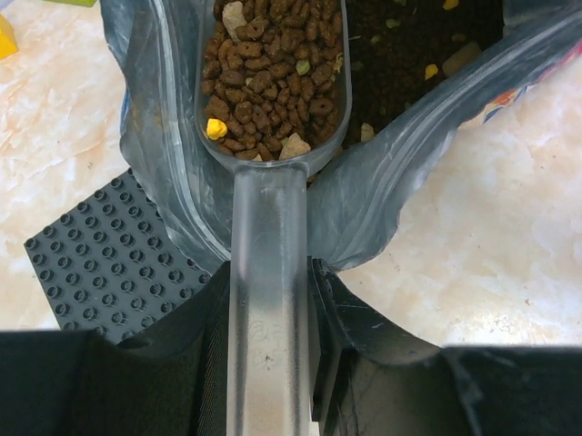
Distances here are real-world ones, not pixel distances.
Could you work out the distance between the spot at (493, 119) and the spot at (293, 54)? -> 217 mm
What distance is there between the spot at (109, 177) and the spot at (347, 235)? -> 258 mm
What's the depth to the spot at (493, 119)? -> 302 mm
Looking at this photo, would you say the spot at (437, 400) is nearer to the camera than the spot at (293, 54)? -> yep
From the viewpoint of this shot, is the spot at (256, 295) under 70 mm away? -> nope
distance from camera to the spot at (109, 177)? -> 325 mm
